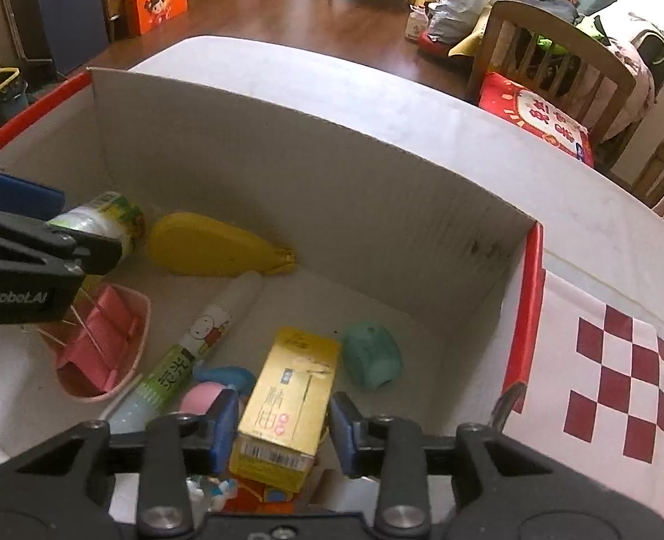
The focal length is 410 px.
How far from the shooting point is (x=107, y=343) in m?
0.188

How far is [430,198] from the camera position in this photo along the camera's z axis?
0.196m

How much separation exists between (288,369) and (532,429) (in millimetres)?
177

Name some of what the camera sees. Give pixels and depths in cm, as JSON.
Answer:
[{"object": "yellow pouch-shaped case", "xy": [212, 249], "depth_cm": 23.3}, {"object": "yellow carton", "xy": [287, 407], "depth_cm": 14.1}, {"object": "pink clip", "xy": [102, 347], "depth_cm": 18.4}]

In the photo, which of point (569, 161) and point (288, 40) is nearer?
point (569, 161)

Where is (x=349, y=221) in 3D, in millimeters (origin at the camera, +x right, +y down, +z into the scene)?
(10, -27, 226)

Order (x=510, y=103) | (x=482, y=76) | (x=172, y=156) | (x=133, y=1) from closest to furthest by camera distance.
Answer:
1. (x=172, y=156)
2. (x=510, y=103)
3. (x=482, y=76)
4. (x=133, y=1)

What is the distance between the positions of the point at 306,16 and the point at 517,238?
2.722 metres

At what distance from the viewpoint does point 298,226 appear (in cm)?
24.3

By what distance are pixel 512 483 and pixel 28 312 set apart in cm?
12.9

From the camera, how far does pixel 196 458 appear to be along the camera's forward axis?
0.084 meters

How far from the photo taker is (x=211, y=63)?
0.422 m

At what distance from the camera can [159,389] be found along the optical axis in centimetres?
18.8

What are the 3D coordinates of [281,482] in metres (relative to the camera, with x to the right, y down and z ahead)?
(-0.018, 0.083, 0.144)

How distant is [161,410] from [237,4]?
2.966m

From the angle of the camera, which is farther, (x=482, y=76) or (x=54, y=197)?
(x=482, y=76)

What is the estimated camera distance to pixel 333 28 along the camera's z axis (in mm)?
2249

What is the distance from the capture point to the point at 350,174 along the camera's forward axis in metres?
0.206
